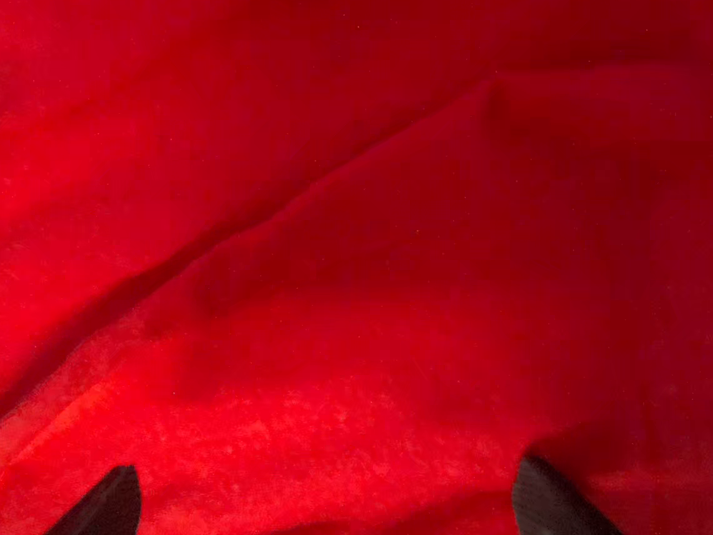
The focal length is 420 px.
| sideways move to the cloth at (257,198) | 0.01m left |
| the cloth at (257,198) depth estimate | 0.09m |
| wrist cam up-down from the gripper's centerline to the cloth at (257,198) | 0.06m up |
